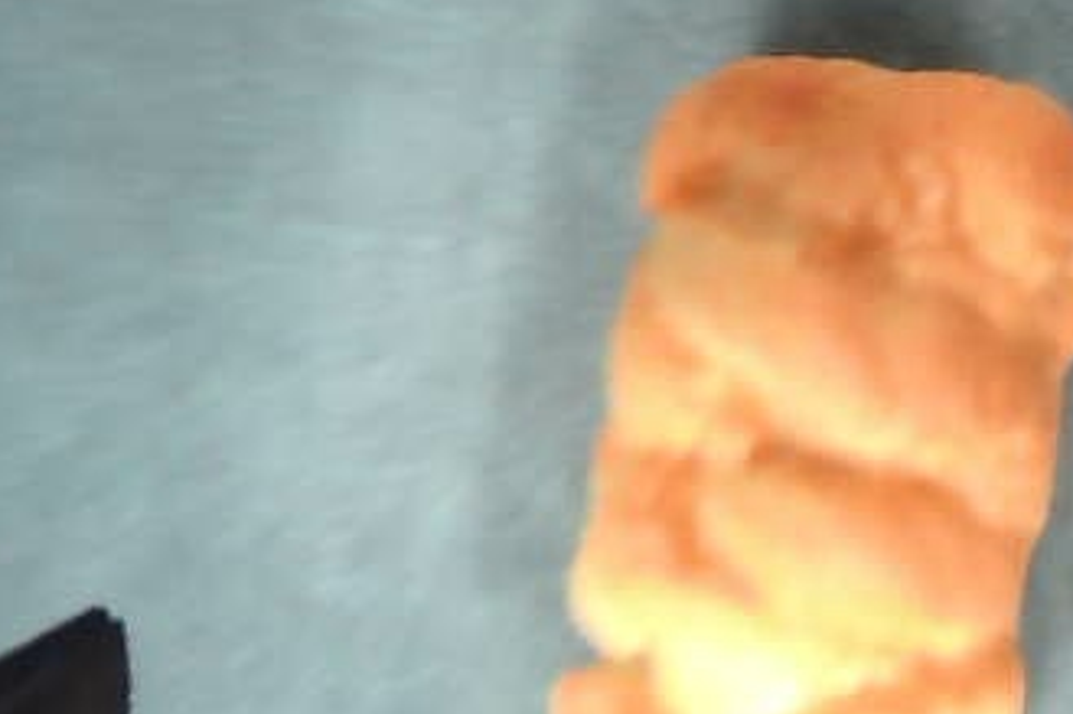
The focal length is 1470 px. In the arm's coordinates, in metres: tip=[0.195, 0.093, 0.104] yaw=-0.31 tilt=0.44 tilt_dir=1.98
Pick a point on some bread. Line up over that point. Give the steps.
Bread: at (816, 503)
Where the gripper would land: (785, 550)
Gap right in the image ≈ 0.004 m
Gap up in the image ≈ 0.005 m
Image right, in the arm's axes = (cos(yaw), sin(yaw)) = (cos(-0.31), sin(-0.31)) = (0.952, -0.305)
Image up, in the arm's axes = (-sin(yaw), cos(yaw)) = (0.305, 0.952)
Move = gap right × image right + gap up × image up = 0.004 × (0.952, -0.305) + 0.005 × (0.305, 0.952) = (0.005, 0.004) m
Goal = tip + move = (0.195, 0.093) + (0.005, 0.004) = (0.200, 0.097) m
Length of the move = √(0.005² + 0.004²) = 0.006 m
Lined up before moving (within 0.02 m)? 0.006 < 0.02, so yes
